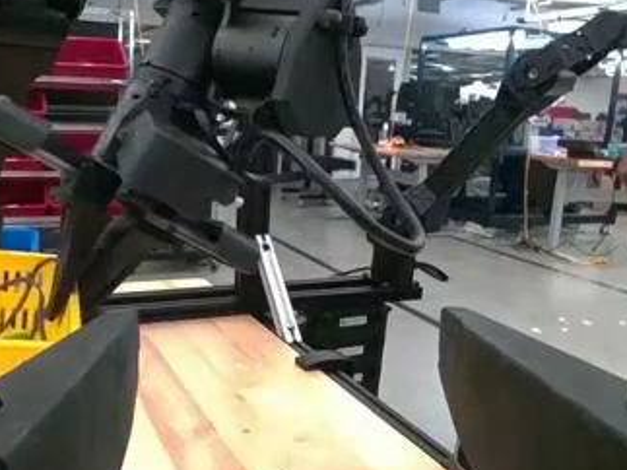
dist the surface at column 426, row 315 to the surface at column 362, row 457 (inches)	122.2
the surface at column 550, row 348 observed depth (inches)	3.6
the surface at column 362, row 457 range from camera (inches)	19.9
